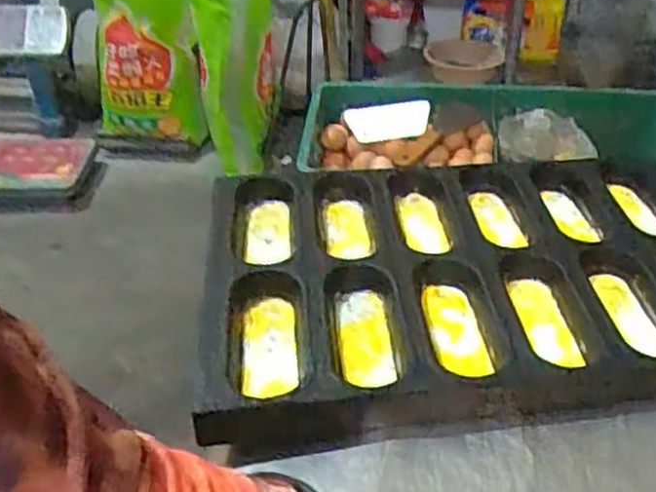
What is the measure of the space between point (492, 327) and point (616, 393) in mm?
147

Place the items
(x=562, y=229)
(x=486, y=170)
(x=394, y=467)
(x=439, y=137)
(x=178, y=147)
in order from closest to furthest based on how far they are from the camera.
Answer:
(x=394, y=467) < (x=562, y=229) < (x=486, y=170) < (x=439, y=137) < (x=178, y=147)

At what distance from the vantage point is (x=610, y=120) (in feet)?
4.22

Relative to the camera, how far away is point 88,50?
233.1cm

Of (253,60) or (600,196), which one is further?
(253,60)

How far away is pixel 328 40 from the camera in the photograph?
2466 mm

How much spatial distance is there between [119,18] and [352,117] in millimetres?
1093

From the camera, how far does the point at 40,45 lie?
2.28 m

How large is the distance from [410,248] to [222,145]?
1640mm

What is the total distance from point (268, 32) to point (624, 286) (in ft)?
5.72

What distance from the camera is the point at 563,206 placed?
975mm

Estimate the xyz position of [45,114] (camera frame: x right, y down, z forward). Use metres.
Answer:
(-0.892, -0.420, 2.513)

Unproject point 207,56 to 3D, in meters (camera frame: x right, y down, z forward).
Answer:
(-0.353, -0.565, 2.276)

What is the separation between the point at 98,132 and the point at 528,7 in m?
1.60

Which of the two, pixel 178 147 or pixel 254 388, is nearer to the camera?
pixel 254 388

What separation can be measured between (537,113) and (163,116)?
1.44 meters

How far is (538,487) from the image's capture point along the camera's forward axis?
2.054 feet

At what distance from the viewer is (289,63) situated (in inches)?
94.36

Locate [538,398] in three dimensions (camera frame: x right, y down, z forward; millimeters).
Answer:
(198, 144, 681)

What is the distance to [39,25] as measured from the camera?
7.255 feet

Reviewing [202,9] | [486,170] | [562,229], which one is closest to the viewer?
[562,229]

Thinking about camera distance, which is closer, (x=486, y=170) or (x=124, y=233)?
(x=486, y=170)

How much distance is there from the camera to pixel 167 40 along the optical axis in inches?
87.99
